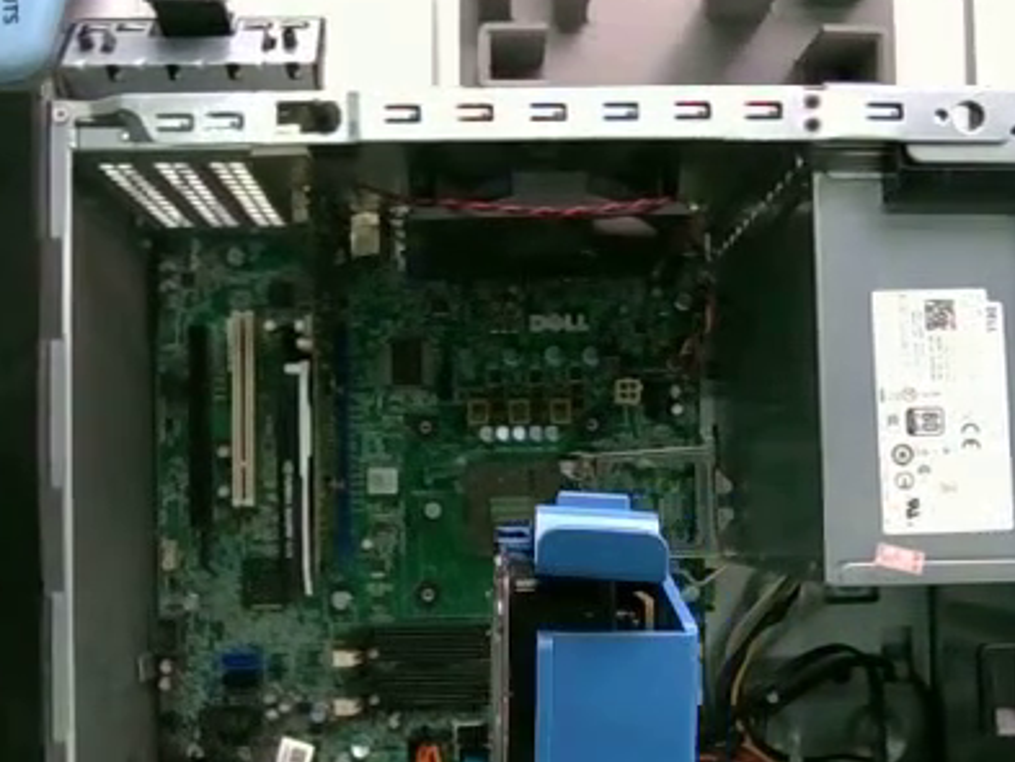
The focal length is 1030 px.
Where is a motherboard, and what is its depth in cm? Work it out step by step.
Pixel: (368, 406)
Endpoints: (161, 494), (714, 494)
Span in pixels = 714 - 161 = 553 px
Actual span ≈ 24.4 cm
Distance = focal length · actual span / span in pixels = 1030 · 24.4 / 553 = 45.4 cm
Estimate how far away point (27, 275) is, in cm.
30.2
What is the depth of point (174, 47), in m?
0.35
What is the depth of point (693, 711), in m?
0.12
